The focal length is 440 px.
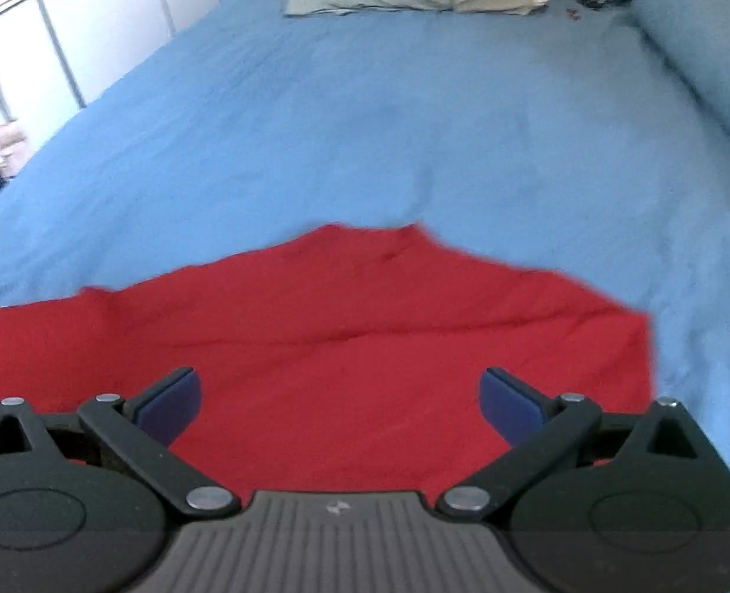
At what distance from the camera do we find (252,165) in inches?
20.60

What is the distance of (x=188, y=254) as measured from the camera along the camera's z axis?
42.5 cm

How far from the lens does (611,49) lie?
72.3 cm

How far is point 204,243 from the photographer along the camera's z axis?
1.427 feet

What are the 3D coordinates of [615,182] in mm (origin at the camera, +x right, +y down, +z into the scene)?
(299, -131, 445)

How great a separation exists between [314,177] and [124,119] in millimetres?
443

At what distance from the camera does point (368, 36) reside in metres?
0.811

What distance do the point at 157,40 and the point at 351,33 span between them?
2.218 feet

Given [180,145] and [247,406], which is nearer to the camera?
[247,406]

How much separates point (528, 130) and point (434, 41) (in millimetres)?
386

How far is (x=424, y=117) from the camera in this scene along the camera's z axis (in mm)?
566

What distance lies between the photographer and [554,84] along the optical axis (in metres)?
0.617

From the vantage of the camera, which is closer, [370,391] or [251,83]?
[370,391]

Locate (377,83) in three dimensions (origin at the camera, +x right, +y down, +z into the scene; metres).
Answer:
(0.025, -0.347, 0.654)

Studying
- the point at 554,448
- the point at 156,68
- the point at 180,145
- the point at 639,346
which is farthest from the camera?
the point at 156,68

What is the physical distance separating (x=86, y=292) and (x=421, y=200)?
1.205 ft

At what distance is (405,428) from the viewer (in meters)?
0.287
